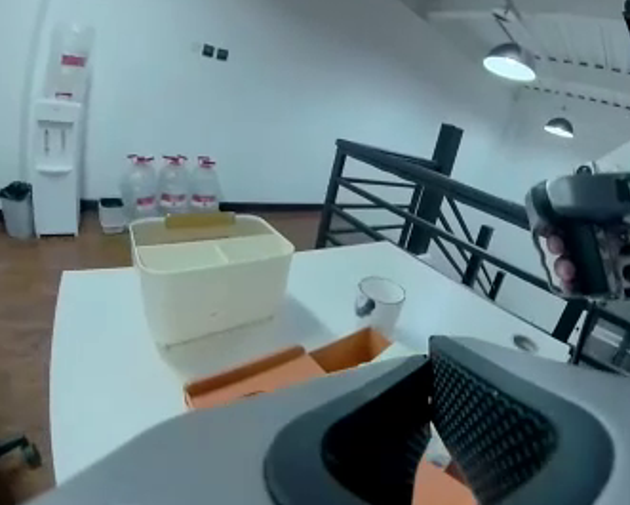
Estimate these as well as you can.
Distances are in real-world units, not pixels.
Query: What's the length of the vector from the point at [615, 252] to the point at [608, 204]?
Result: 0.045 m.
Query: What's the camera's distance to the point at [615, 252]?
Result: 0.125 m.
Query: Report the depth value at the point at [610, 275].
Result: 0.126 m.
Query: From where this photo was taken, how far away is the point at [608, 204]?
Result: 0.109 m.
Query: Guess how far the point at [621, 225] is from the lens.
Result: 0.112 m.
